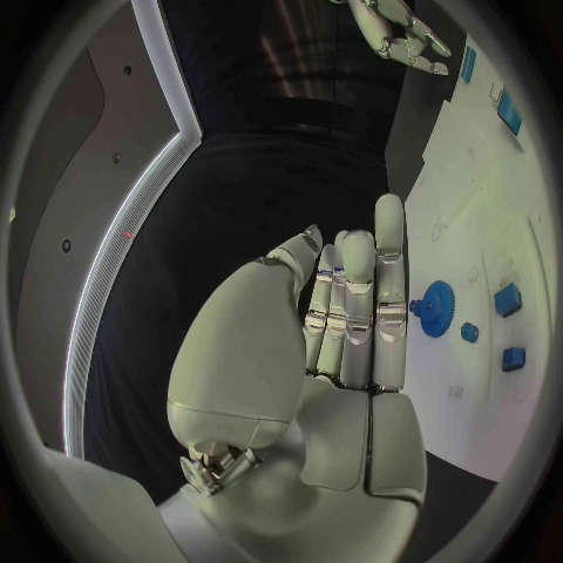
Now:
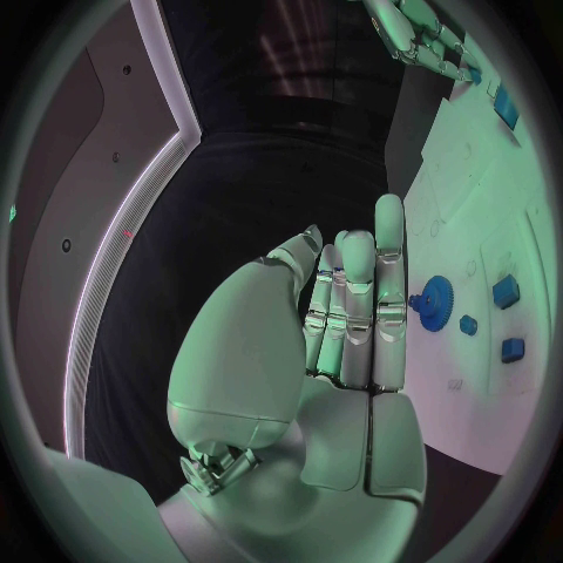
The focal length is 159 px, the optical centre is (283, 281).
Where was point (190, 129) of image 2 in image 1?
[191, 130]
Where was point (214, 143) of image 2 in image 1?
[214, 144]
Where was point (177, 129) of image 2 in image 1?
[178, 130]
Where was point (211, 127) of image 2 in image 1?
[212, 128]
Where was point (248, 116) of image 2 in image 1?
[248, 117]
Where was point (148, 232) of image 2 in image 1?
[148, 233]
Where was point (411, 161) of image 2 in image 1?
[412, 163]
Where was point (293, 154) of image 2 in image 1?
[294, 155]
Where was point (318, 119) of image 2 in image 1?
[318, 120]
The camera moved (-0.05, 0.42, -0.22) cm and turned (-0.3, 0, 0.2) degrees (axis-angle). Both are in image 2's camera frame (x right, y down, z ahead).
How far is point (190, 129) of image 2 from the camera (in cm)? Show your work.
Same point in image 1: (191, 130)
Lens distortion: too large to triangulate
Estimated depth ≈ 128.8 cm
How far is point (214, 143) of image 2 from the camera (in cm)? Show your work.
Same point in image 1: (214, 144)
Lens distortion: too large to triangulate
Estimated depth ≈ 122.6 cm
